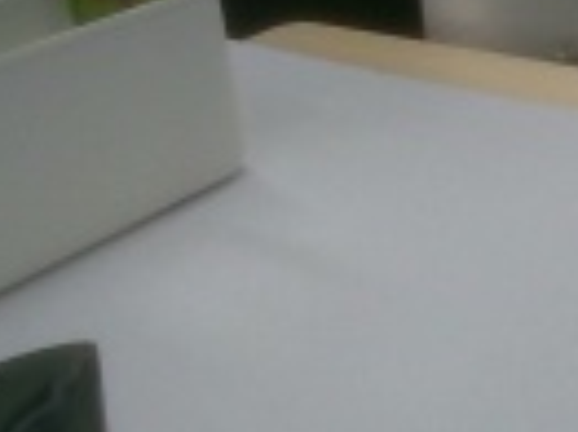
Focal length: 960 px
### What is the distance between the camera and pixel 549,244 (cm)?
Approximately 37.9 centimetres

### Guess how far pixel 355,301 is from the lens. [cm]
Approximately 37.0 centimetres

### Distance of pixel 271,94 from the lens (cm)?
Approximately 57.8 centimetres

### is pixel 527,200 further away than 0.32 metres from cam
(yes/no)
Yes

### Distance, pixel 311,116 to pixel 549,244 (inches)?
Approximately 7.7 inches

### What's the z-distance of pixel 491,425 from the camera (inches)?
Approximately 11.5 inches

